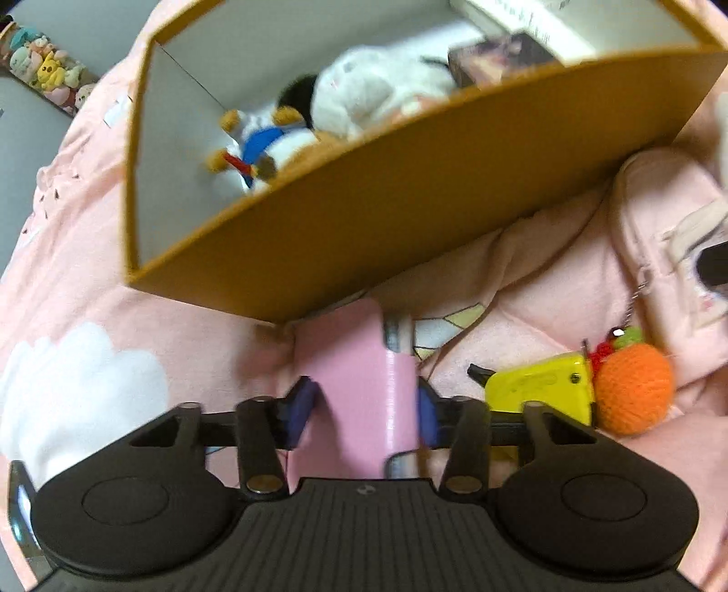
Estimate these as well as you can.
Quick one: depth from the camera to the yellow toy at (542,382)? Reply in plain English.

It's 0.130 m away.

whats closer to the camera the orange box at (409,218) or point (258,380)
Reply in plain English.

The orange box at (409,218) sits closer.

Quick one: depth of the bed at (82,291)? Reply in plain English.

0.141 m or so.

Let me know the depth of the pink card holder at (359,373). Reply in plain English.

Roughly 0.146 m.

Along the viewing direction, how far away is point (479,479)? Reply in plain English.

0.062 m from the camera.

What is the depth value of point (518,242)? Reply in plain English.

About 0.167 m.

